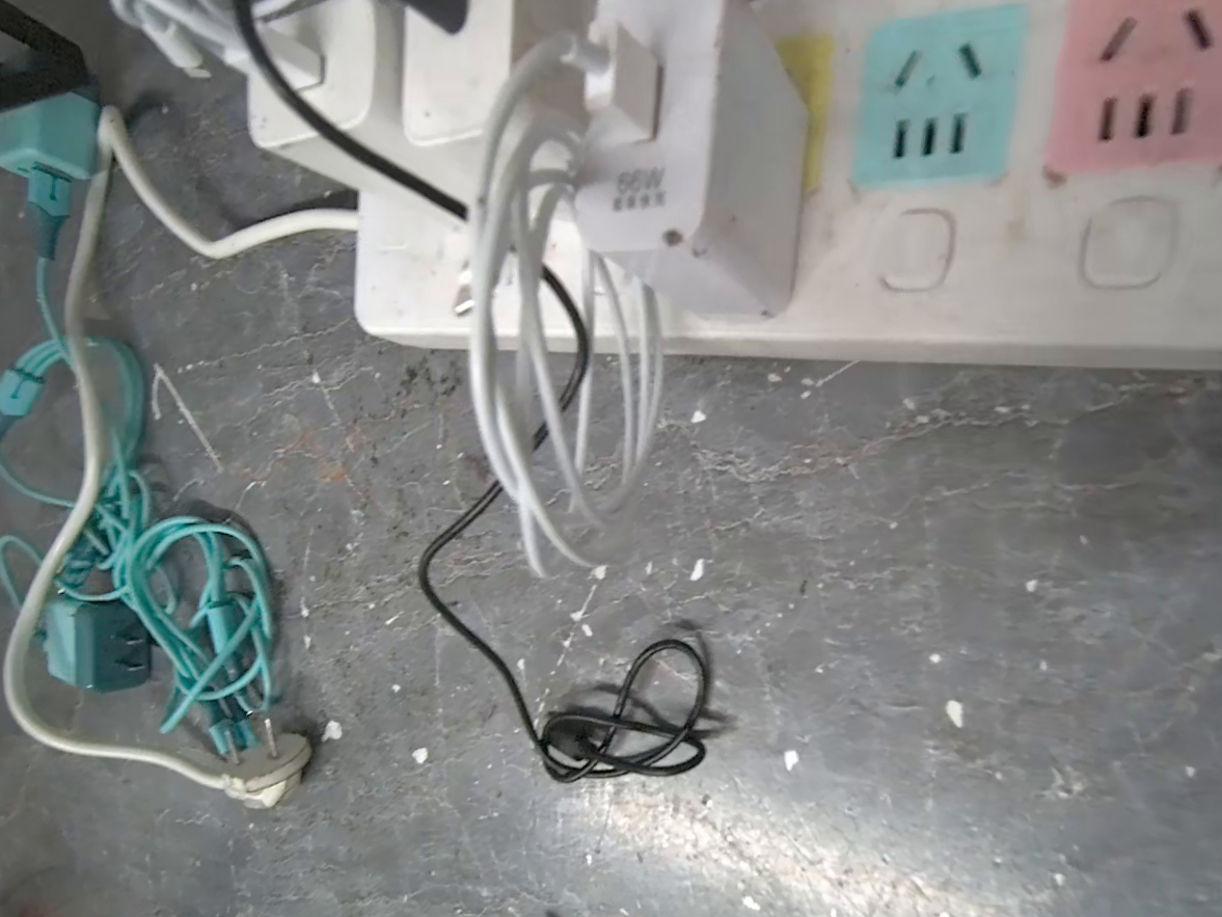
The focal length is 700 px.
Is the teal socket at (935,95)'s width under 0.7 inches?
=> No
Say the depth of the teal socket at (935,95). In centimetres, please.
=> About 16 centimetres.
